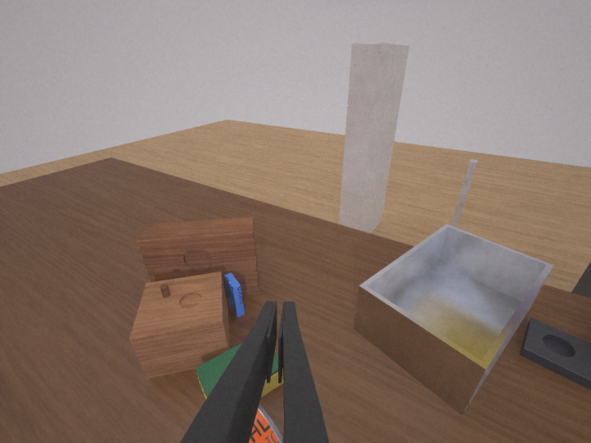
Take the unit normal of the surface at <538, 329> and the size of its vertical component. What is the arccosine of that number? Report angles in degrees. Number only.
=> 0
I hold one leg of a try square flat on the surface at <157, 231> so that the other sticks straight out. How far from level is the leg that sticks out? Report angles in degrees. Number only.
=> 90
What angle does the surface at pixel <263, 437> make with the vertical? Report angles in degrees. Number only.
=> 65
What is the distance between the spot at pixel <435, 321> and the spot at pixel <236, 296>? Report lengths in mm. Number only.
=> 293
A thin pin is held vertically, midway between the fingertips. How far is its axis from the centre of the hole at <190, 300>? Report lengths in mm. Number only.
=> 206
